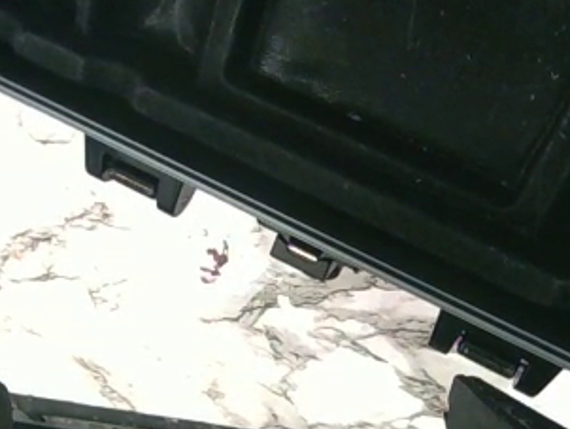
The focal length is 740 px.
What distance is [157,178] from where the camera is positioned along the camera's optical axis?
0.750 feet

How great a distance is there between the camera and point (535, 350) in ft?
0.638

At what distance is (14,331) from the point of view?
15.37 inches

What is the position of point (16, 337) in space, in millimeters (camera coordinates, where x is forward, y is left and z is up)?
(391, 146, -66)

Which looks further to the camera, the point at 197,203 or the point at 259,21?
the point at 197,203

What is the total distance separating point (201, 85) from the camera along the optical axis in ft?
0.762

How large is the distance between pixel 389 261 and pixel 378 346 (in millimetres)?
104

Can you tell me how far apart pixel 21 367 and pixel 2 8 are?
8.92 inches

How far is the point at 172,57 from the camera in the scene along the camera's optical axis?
24.4 cm

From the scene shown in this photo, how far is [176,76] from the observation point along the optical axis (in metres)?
0.233

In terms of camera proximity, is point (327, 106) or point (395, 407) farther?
point (395, 407)

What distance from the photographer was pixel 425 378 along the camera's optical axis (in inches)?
11.65

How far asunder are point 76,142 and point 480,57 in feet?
0.577

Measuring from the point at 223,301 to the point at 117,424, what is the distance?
0.392 feet

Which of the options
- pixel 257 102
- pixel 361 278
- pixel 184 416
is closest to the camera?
pixel 257 102

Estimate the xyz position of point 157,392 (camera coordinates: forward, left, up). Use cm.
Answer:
(36.4, 6.4, -8.9)

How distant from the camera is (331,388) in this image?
31.8 centimetres

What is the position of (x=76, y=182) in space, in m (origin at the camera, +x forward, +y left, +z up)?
(0.327, 0.092, 0.014)

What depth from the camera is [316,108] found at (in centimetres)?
23.3

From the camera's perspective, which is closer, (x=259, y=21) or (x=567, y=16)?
(x=567, y=16)

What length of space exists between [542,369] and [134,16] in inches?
6.52

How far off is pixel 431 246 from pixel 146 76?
0.099 meters

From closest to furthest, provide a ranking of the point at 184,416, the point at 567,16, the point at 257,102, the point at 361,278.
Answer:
the point at 567,16
the point at 257,102
the point at 361,278
the point at 184,416
